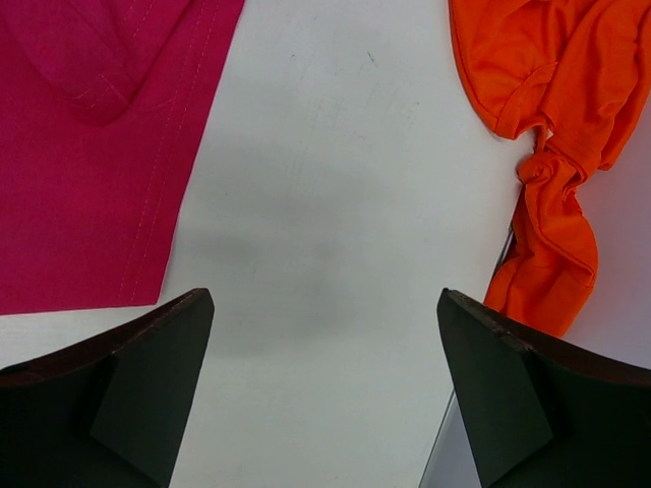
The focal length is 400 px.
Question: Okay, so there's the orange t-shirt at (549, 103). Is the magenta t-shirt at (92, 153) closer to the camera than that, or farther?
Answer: closer

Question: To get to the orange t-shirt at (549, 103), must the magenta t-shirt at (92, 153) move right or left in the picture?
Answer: right

